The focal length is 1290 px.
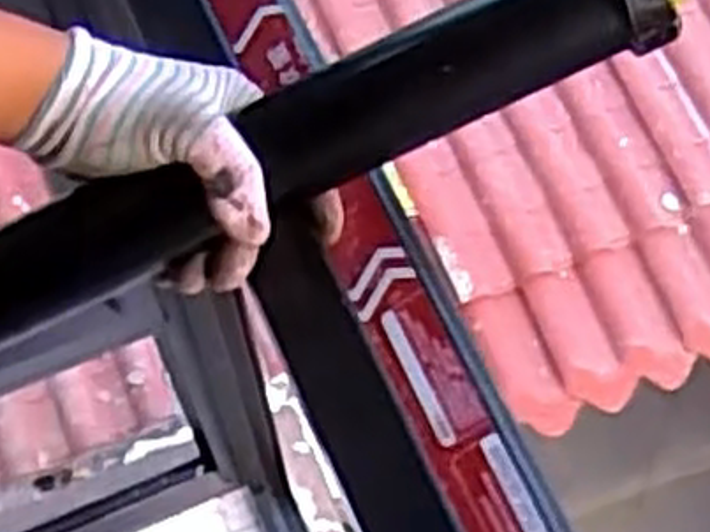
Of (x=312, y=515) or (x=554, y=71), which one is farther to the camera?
(x=312, y=515)

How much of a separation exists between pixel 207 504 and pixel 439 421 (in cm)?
214.1

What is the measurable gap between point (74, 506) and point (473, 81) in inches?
89.75

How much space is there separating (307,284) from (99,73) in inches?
5.39

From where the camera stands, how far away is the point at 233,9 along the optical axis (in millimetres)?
693

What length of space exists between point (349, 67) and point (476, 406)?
16.2 cm

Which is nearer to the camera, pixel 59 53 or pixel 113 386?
pixel 59 53

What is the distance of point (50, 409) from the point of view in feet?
9.45

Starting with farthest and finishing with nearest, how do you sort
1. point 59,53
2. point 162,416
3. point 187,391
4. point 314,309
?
point 162,416 → point 187,391 → point 314,309 → point 59,53

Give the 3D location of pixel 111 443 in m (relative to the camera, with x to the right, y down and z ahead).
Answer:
(-0.523, 0.380, 2.797)

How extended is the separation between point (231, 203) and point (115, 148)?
59 millimetres

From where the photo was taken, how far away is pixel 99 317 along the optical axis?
1.96 metres

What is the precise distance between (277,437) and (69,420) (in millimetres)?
466

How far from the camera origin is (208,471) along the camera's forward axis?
262.9 centimetres

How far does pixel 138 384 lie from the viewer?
2.86 m

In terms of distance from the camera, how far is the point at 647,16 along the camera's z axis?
1.788 ft

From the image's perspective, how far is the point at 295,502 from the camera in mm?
2686

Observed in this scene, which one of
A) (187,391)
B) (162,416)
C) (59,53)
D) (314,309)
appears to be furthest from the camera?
(162,416)

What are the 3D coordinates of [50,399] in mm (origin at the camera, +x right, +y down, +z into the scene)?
(-671, 292, 2866)

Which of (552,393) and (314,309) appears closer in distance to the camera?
(314,309)

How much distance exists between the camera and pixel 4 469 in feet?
9.21

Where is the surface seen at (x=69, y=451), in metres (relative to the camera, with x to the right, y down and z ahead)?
(-0.609, 0.396, 2.780)

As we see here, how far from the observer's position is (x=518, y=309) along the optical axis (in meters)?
2.97
